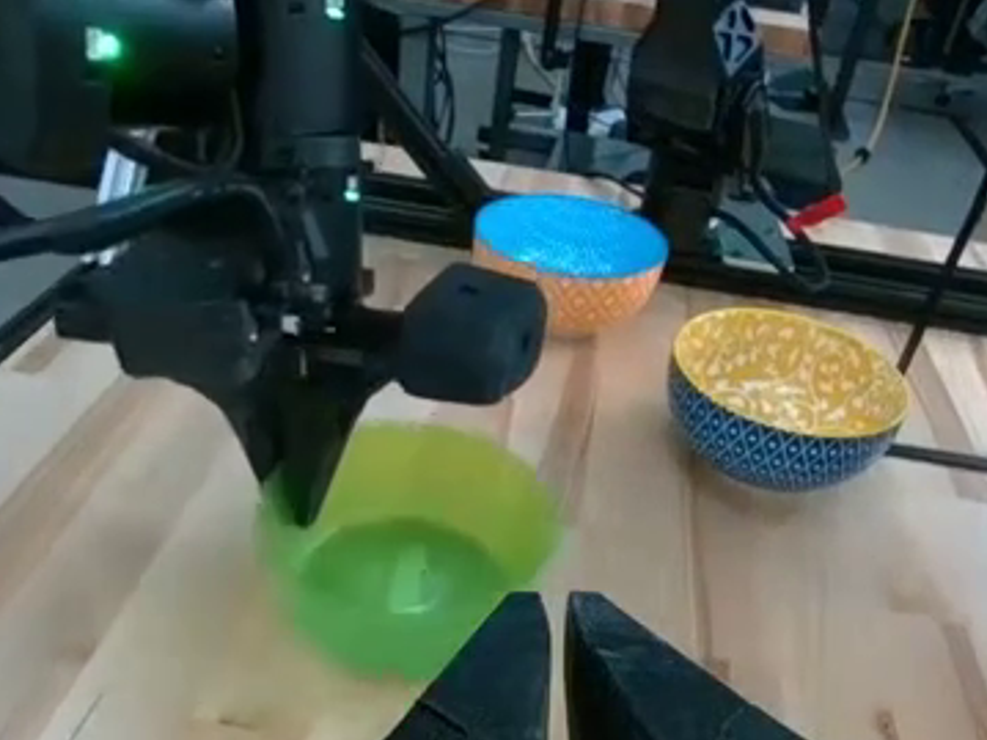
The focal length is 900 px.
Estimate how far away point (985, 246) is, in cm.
70.7
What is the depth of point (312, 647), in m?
0.349
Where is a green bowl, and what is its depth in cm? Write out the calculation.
Position in the image: (427, 543)
Opposite edges: (302, 630), (496, 442)
Apparent size = √((496 − 302)² + (630 − 442)²) = 270 px
Physical size ≈ 11.0 cm
Depth = focal length × physical size / apparent size = 900 × 11.0 / 270 = 36.7 cm
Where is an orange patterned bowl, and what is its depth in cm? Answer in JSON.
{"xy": [575, 243], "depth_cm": 58.3}
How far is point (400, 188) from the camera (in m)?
0.671
